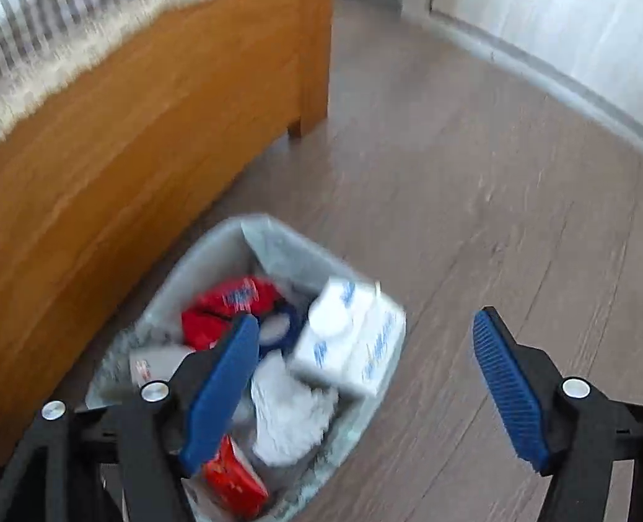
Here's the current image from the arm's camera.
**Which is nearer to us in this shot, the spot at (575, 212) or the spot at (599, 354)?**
spot at (599, 354)

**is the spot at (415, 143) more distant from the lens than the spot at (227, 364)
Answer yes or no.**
yes

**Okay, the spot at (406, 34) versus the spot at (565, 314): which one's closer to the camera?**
spot at (565, 314)

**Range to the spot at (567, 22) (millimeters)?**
558

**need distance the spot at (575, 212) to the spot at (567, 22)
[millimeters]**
417

